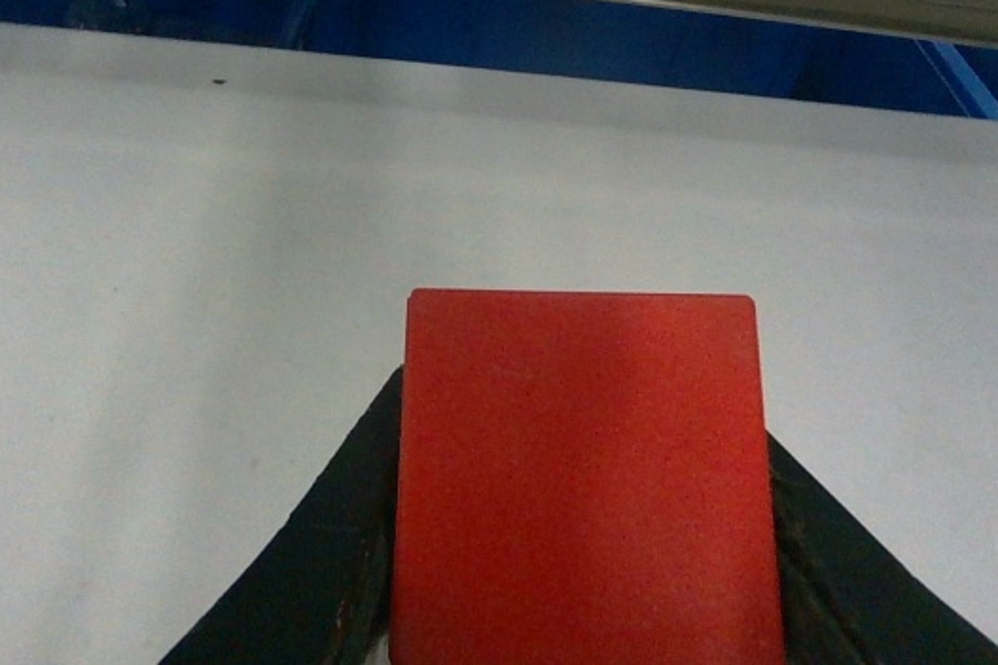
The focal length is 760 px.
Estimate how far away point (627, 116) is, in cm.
40.8
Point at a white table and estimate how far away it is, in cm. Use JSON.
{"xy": [152, 247], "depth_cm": 32.2}
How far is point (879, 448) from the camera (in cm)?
30.7
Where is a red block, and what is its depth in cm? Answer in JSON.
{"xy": [582, 485], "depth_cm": 7.3}
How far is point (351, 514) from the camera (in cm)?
7.1
